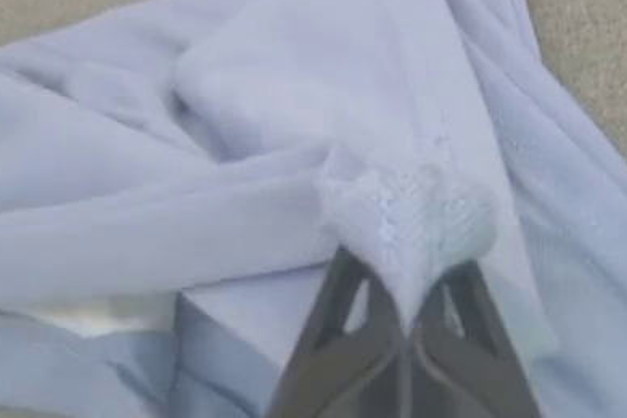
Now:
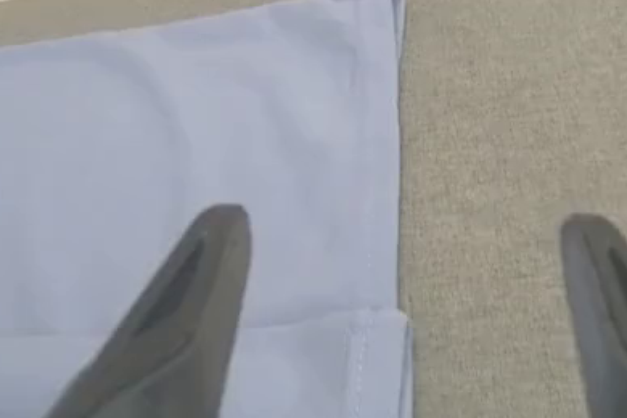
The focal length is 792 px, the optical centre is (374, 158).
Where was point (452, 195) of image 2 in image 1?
out of view
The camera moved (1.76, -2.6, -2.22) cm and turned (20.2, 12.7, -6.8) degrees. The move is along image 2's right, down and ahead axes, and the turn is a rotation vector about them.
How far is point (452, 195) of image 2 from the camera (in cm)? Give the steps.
Match in image 1: out of view, so can't triangulate
Depth by eye ≈ 27.9 cm
